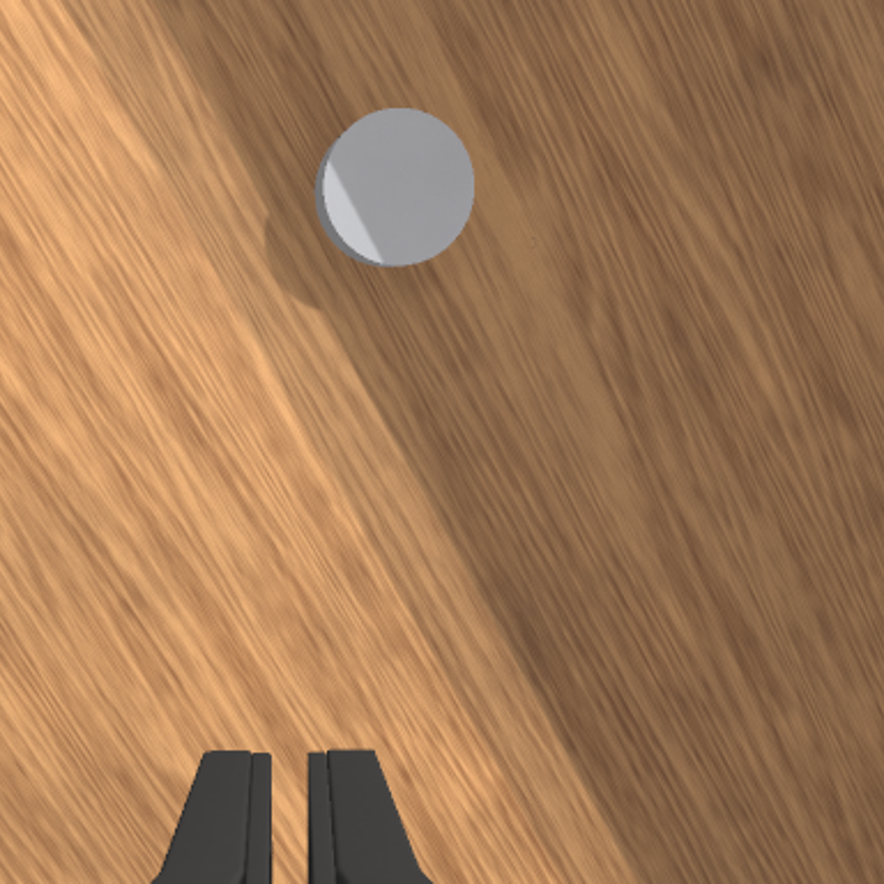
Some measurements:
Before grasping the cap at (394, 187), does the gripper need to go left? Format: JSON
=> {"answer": false}
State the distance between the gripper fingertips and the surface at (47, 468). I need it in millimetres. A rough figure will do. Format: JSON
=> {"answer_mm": 247}
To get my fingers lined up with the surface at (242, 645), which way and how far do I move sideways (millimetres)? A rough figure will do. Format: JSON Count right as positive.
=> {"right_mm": -15}
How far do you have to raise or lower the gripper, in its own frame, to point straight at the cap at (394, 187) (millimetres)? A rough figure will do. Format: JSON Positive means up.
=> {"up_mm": 52}
